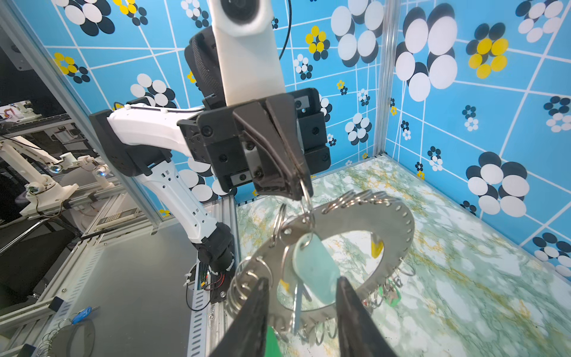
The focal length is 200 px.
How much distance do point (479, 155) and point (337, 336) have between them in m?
0.611

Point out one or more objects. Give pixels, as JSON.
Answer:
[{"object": "keyring", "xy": [398, 222]}, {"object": "mint-tagged key", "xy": [316, 272]}]

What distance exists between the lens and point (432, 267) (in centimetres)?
51.8

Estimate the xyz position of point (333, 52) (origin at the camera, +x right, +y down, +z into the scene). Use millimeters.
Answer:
(115, -411, 730)

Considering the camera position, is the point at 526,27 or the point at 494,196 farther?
the point at 494,196

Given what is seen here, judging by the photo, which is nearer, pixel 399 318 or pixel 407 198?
pixel 399 318

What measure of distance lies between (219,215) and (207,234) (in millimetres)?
285

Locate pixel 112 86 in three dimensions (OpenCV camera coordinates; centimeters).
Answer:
(-54.5, -23.2, 57.3)

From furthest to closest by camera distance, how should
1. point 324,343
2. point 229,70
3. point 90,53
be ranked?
point 90,53
point 324,343
point 229,70

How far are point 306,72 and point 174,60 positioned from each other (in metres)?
0.421

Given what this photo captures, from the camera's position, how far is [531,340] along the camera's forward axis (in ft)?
1.257

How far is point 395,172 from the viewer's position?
32.75 inches

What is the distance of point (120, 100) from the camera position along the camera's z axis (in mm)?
593

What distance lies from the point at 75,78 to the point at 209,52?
24.89 inches

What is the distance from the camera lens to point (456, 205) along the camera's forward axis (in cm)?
66.1

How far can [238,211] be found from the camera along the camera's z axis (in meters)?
0.782

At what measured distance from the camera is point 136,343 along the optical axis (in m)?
0.473

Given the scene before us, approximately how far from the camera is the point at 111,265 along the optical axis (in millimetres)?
658
